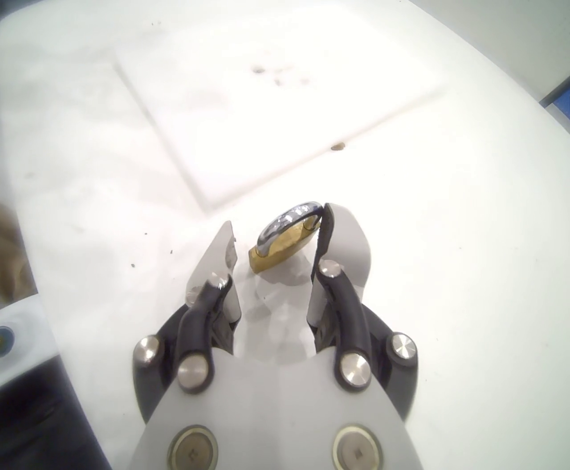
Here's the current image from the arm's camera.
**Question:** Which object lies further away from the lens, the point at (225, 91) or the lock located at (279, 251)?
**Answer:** the point at (225, 91)

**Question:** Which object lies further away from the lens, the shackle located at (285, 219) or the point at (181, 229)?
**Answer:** the point at (181, 229)

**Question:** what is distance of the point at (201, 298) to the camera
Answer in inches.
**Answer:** about 2.9 inches

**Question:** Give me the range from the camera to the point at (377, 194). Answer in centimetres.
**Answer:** about 17.7 centimetres

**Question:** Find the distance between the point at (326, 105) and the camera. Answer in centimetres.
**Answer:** about 20.5 centimetres

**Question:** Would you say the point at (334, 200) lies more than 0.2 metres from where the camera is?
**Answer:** no

